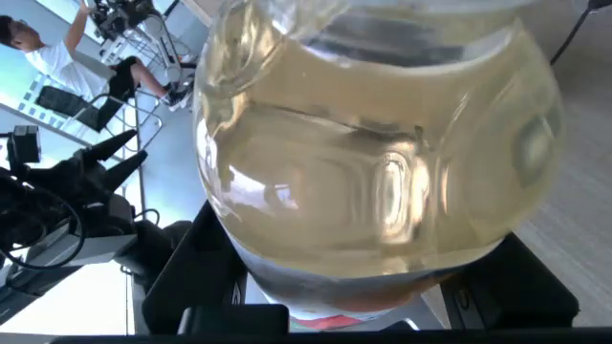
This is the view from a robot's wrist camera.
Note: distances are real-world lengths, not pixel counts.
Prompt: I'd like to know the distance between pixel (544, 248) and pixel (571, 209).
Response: 2.0 inches.

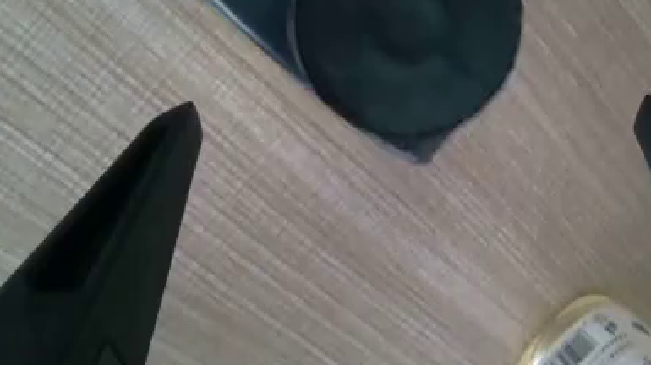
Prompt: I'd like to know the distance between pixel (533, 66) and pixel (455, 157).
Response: 2.1 inches.

